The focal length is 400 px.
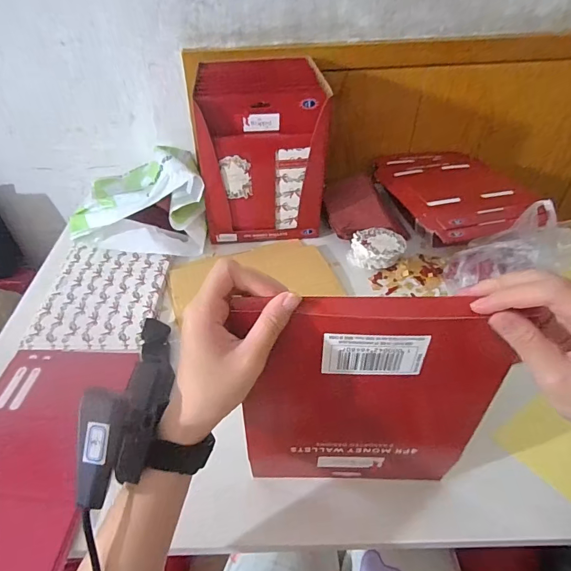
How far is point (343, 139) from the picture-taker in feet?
2.94

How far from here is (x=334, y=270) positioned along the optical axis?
69.2 cm

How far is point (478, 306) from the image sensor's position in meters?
0.26

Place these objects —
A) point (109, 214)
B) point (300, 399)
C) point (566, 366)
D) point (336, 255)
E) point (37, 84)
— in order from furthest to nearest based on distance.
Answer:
1. point (37, 84)
2. point (336, 255)
3. point (109, 214)
4. point (300, 399)
5. point (566, 366)

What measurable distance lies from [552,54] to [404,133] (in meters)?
0.29

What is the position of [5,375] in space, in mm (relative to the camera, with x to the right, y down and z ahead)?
(-376, 122, 505)

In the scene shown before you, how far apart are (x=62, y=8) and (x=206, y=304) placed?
2.550 feet

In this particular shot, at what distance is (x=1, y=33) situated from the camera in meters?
0.76

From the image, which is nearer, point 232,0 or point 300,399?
point 300,399

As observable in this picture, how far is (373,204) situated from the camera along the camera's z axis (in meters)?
0.75

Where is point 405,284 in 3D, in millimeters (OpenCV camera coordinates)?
(188, 4, 658)

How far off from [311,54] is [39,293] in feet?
2.09

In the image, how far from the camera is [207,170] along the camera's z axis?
2.164ft

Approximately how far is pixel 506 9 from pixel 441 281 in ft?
1.81

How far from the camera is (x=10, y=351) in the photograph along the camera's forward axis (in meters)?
0.54

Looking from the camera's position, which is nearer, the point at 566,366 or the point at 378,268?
the point at 566,366

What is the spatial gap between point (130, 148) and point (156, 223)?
290 mm

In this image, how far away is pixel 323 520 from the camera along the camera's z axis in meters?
0.40

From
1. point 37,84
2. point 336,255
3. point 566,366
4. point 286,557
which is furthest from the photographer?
point 37,84

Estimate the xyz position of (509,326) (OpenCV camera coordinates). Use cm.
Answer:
(13.4, 2.7, 25.1)

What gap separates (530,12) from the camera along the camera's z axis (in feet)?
2.75

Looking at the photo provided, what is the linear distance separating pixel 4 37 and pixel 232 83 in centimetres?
47.2
